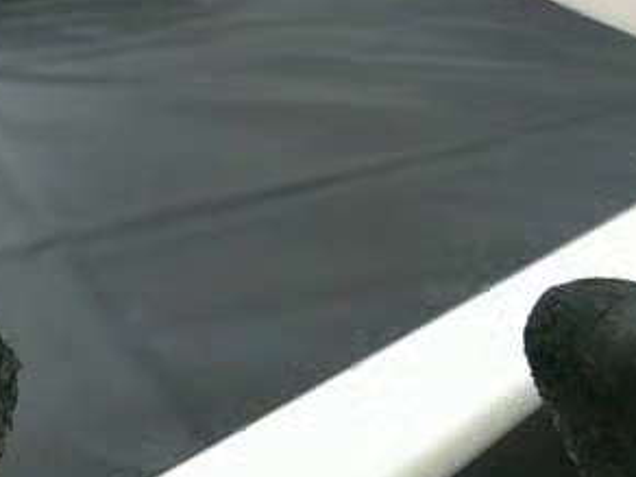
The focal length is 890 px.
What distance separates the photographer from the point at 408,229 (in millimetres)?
385

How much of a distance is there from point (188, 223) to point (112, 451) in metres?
0.14

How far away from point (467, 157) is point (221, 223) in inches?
5.60

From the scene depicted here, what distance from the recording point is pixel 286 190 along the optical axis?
1.339 feet

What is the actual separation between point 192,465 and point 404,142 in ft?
0.97

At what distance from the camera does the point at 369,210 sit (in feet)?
1.31

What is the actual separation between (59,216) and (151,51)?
0.21m

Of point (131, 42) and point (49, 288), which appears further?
point (131, 42)

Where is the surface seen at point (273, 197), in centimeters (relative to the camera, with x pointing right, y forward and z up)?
(-2.1, 40.1, 1.9)

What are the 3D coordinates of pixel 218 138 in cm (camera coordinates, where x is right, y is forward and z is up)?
(-5.0, 44.6, 5.1)

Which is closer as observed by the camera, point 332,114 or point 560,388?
point 560,388

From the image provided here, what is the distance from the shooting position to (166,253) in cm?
35.3

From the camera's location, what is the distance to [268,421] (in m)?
0.21

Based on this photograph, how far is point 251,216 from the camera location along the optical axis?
0.38 metres

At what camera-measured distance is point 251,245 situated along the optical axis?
1.200 feet

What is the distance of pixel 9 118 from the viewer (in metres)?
0.44

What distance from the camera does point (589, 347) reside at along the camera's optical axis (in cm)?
9.4

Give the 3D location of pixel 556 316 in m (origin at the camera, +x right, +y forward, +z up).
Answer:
(0.026, 0.101, -0.009)

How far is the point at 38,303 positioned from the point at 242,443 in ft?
0.47

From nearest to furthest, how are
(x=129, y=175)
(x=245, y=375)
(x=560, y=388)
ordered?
1. (x=560, y=388)
2. (x=245, y=375)
3. (x=129, y=175)

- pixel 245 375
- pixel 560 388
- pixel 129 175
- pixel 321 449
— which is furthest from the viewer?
pixel 129 175

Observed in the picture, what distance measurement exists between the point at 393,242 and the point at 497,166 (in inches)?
3.91

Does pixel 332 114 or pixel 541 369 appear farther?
pixel 332 114
